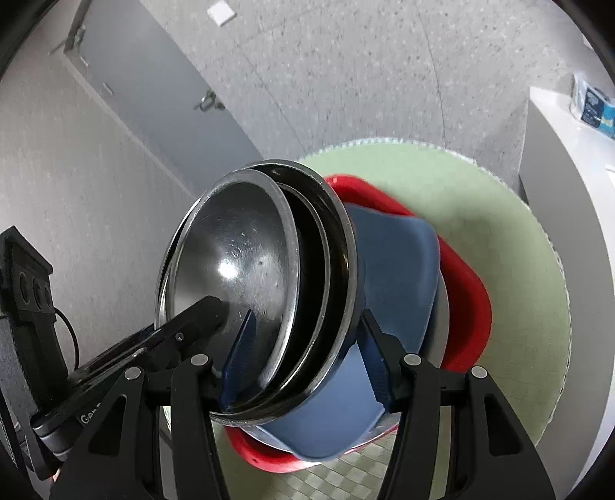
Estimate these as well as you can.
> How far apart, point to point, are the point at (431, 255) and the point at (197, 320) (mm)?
150
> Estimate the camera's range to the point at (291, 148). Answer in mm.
969
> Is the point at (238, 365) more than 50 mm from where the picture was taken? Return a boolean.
true
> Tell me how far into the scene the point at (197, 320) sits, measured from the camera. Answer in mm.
134
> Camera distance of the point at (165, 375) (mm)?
70
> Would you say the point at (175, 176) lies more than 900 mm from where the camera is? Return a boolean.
true
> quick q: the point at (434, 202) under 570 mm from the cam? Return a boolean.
true
